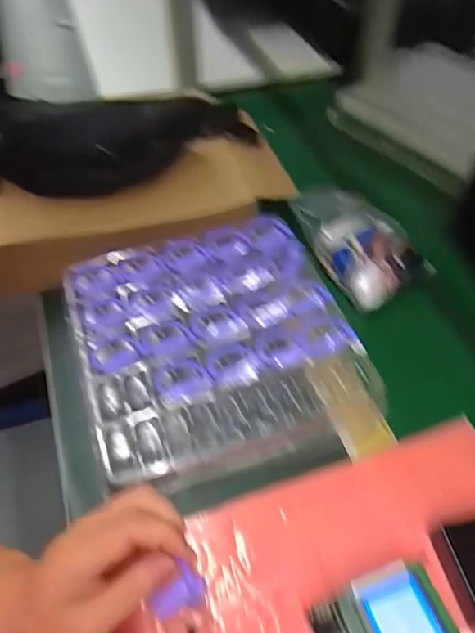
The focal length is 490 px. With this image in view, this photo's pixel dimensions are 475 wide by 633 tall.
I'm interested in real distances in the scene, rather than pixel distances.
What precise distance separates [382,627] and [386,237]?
1.302 feet

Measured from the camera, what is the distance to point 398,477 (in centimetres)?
41.9

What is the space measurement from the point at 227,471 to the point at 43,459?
95.6 cm

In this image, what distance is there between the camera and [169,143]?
0.562 metres

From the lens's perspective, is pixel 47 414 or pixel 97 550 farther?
pixel 47 414

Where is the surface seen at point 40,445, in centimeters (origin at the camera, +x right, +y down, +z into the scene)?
(-49.9, 32.7, 122.9)

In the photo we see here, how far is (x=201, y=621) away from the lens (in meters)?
0.358

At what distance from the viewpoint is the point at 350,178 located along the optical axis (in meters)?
0.762

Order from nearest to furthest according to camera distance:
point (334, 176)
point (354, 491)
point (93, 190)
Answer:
1. point (354, 491)
2. point (93, 190)
3. point (334, 176)

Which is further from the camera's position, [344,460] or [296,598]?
[344,460]

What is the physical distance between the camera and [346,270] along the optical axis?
0.548 metres

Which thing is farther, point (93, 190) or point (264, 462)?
point (93, 190)

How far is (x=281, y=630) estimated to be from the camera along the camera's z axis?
35.6 cm

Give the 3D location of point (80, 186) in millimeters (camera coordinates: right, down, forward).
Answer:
(-175, -145, 541)

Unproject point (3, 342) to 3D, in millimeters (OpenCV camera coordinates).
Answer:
(-489, 54, 1015)

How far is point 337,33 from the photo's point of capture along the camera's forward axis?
3.304ft

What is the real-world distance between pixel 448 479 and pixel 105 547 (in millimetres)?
281

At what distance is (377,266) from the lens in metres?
0.535

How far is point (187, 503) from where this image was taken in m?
0.419

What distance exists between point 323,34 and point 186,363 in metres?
0.841

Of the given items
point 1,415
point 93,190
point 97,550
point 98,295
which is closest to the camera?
point 97,550

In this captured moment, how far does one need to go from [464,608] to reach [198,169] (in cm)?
49.1

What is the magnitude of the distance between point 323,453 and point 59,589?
231 mm
